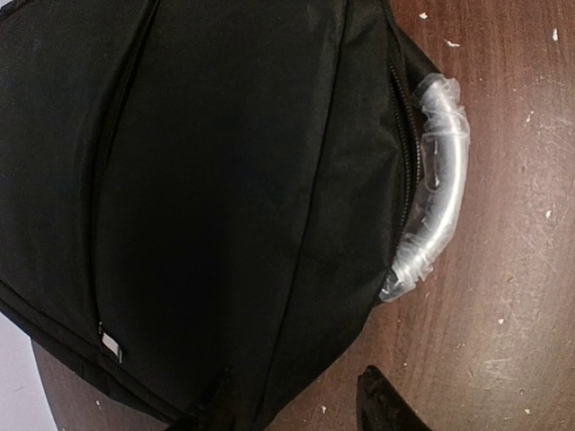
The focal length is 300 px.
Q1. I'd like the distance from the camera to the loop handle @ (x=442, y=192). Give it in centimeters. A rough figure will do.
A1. About 12 centimeters

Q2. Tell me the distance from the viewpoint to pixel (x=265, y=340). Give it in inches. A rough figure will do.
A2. About 5 inches

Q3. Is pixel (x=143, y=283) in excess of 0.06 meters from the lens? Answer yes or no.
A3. Yes

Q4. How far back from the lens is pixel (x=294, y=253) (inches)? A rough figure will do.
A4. About 5 inches

